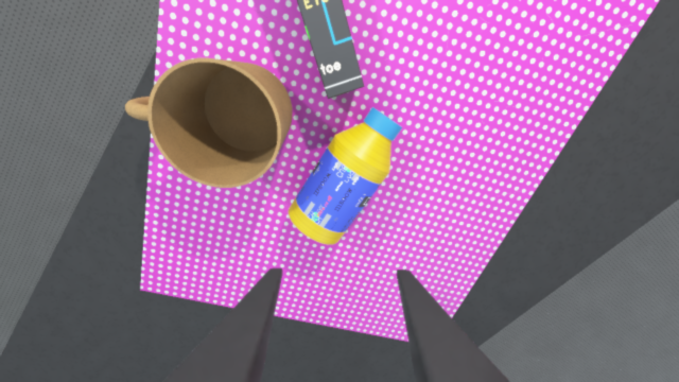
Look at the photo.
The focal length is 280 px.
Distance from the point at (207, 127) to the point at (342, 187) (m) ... 0.13
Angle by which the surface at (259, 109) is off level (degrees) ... 0
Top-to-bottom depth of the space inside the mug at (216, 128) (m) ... 0.08
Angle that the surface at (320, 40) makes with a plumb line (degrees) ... 90
